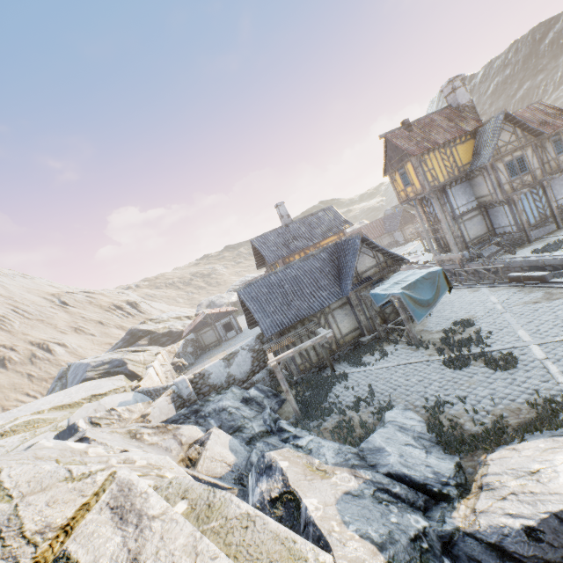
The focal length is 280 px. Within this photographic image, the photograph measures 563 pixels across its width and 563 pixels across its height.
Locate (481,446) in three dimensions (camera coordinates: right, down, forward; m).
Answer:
(5.49, 4.53, 7.73)

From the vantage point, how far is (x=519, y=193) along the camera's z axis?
68.1ft

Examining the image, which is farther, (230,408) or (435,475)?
(230,408)

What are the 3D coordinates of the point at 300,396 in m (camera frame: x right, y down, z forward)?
(0.98, 5.97, 14.65)

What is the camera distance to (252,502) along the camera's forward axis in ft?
22.6

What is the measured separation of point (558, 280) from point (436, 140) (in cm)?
1410

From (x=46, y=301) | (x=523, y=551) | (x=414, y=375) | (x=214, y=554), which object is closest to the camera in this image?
(x=214, y=554)

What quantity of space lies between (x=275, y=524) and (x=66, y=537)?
10.4ft

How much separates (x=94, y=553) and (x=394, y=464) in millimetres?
6760

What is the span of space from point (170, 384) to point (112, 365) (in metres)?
16.8

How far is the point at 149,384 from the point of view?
22297mm

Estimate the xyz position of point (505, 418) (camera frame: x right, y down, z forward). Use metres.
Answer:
(6.59, 4.03, 8.29)

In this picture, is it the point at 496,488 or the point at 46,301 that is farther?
the point at 46,301

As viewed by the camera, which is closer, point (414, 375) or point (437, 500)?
point (437, 500)

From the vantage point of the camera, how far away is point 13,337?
175 feet

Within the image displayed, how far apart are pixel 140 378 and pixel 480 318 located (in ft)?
89.9

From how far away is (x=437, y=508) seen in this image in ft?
21.1

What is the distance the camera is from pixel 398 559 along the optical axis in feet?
16.3

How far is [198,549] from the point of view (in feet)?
12.6

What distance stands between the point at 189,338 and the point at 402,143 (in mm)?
31530

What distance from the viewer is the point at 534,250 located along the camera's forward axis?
1964 centimetres

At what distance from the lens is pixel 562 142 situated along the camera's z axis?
2291 centimetres

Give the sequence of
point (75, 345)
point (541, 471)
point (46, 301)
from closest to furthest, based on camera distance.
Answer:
point (541, 471) < point (75, 345) < point (46, 301)
